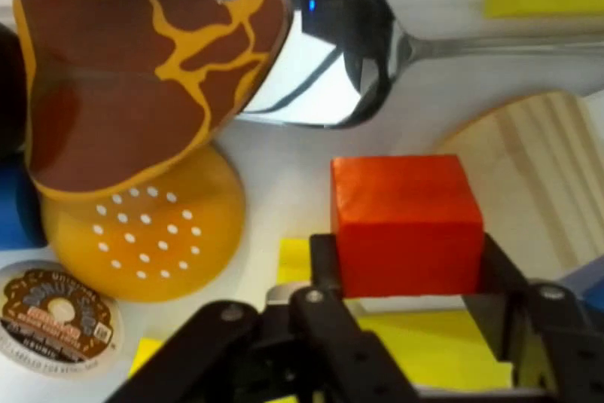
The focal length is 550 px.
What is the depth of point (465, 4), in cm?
18.1
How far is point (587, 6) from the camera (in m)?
0.156
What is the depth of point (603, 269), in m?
0.221
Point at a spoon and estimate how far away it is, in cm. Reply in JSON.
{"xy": [570, 47], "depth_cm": 18.7}
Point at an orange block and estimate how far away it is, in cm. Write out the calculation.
Pixel: (408, 228)
Endpoints: (333, 228), (483, 224)
Span in pixels = √((483 − 333)² + (228 − 224)²) = 150 px
True span ≈ 4.1 cm
Distance = focal length × true span / span in pixels = 550 × 4.1 / 150 = 15.0 cm
